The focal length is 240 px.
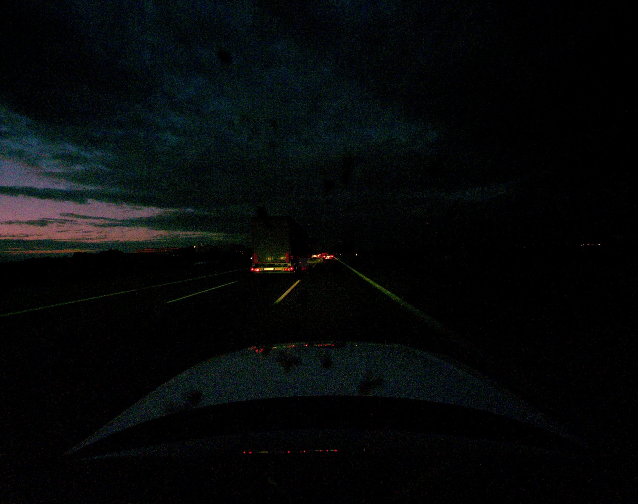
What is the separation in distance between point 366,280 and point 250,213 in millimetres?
7733

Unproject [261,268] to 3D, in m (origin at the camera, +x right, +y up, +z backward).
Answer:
(-3.95, -1.13, -15.05)

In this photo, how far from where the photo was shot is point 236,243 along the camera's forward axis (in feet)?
45.6

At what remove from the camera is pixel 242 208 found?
45.2 ft

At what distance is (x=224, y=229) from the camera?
13822 mm

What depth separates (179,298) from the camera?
8.71 metres

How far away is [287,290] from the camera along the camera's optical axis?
9938mm

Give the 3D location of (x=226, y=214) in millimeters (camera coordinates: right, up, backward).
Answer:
(-5551, 2045, -13624)

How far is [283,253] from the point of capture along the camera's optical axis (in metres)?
14.1

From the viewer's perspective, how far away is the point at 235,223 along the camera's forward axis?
13792mm

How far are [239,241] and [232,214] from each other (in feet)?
5.17

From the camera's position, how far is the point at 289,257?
48.0ft

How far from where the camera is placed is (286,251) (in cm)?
1388

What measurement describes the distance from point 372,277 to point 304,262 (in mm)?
11836

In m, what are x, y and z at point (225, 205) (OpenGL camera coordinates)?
(-5.54, 2.49, -13.49)
